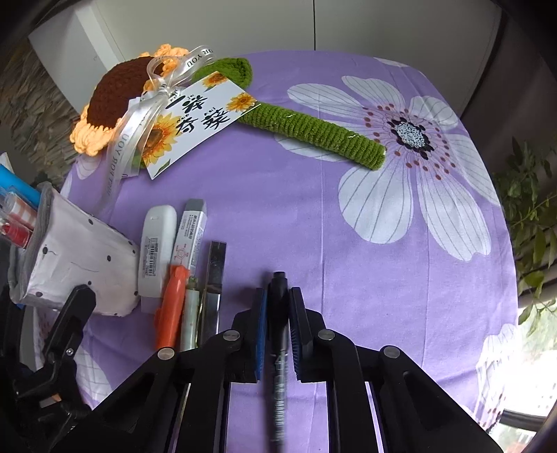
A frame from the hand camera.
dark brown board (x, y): can't see any dark brown board
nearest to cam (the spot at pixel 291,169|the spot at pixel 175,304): the spot at pixel 175,304
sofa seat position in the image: not visible
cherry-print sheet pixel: no cherry-print sheet in this image
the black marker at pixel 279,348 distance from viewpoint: 112 mm
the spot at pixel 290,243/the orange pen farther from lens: the spot at pixel 290,243
